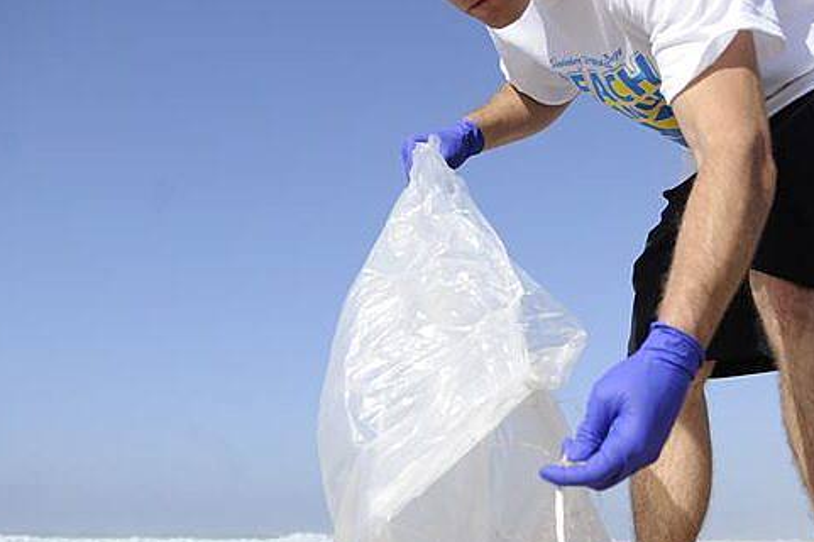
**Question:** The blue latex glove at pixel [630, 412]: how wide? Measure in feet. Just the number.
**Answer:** 0.3

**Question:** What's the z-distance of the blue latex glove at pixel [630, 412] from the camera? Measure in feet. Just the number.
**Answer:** 4.6

